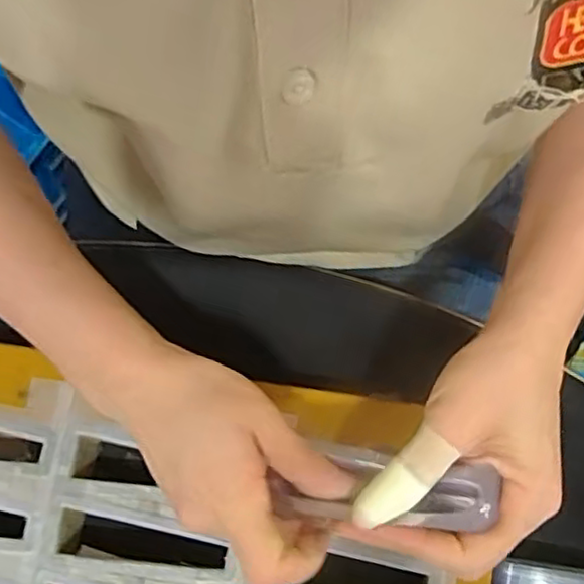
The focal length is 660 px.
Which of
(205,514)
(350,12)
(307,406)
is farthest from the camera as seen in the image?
(307,406)

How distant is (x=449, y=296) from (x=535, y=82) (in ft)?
0.94

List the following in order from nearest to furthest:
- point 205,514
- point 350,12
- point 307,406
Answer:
point 350,12
point 205,514
point 307,406

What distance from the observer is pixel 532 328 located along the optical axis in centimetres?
27.4

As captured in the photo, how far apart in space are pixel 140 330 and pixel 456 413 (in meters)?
0.15

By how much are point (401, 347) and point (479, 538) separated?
0.624ft

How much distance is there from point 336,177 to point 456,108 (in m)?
0.06

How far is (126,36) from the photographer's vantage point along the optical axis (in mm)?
229

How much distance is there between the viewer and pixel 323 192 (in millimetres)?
301

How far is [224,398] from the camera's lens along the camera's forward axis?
293 millimetres

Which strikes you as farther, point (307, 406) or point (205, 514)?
point (307, 406)

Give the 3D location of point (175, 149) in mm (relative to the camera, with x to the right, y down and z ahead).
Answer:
(-43, -51, 276)

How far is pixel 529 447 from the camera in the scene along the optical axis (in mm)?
253

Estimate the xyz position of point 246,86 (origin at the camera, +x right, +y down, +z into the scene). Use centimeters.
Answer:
(-1.3, -6.3, 23.3)

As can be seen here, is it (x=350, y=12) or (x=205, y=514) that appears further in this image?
(x=205, y=514)

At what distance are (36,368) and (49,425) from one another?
3.6 cm

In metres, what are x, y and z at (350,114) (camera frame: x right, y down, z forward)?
(0.022, -0.058, 0.245)

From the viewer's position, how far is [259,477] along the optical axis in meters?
0.28

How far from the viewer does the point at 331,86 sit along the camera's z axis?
23.3 cm

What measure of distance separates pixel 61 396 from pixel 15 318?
0.07 meters

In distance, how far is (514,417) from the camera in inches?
10.13

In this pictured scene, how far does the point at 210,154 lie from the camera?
26.8 cm
